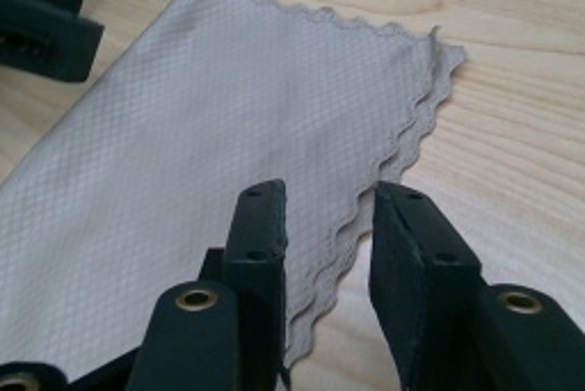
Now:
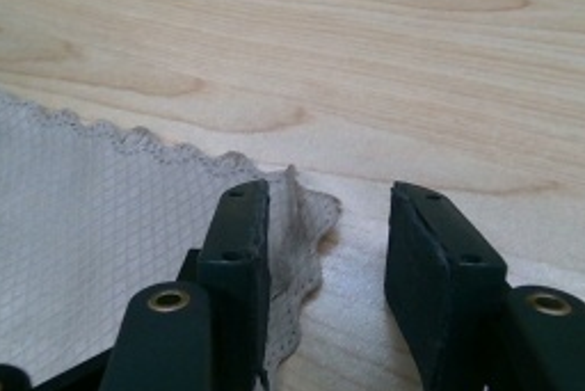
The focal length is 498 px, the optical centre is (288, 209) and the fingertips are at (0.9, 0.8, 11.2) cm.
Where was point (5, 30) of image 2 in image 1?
out of view
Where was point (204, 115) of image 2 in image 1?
[370, 4]
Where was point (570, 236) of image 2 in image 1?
out of view
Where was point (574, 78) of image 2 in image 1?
out of view
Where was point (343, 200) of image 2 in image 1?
[468, 55]
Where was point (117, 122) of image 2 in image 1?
[309, 4]
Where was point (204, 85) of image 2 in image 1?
out of view
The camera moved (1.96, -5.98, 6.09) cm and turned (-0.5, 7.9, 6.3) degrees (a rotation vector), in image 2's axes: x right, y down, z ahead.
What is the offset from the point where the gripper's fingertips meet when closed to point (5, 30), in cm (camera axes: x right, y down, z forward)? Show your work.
In image 1: out of view, so can't triangulate
Estimated depth ≈ 16.9 cm
Right of the camera = (x - centre x) * depth / focal length = (5 - 288) * 16.9 / 498 = -9.6 cm
Down from the camera = (y - centre y) * depth / focal length = (30 - 209) * 16.9 / 498 = -6.1 cm
Offset = (right, down, depth) - fingertips = (-9.6, -6.1, 16.9) - (0.9, 0.8, 11.2) = (-10.5, -6.9, 5.7) cm
Between the fingers? no
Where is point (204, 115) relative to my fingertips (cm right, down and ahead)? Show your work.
In image 1: (370, 4)
Lens distortion: small
Corrected for the turn = (370, 4) rotated by (0.5, -7.9, -6.3) degrees = (278, -3)
Shift in y = -3 - 115 = -118 px
Pixels from centre = -3 - 209 = -212 px
Depth = (focal length * move down - pixels from centre * move ahead) / shift = (498 * (-5.98) - (-212) * 6.09) / (-118) = (-2978.04 - (-1291.08)) / (-118) = -1686.96 / (-118) = 14.3 cm
Right of the camera = (x - centre x) * depth / focal length = (204 - 288) * 14.3 / 498 = -2.4 cm
Down from the camera = (y - centre y) * depth / focal length = (115 - 209) * 14.3 / 498 = -2.7 cm
Offset = (right, down, depth) - fingertips = (-2.4, -2.7, 14.3) - (0.9, 0.8, 11.2) = (-3.3, -3.5, 3.1) cm
Between the fingers? no
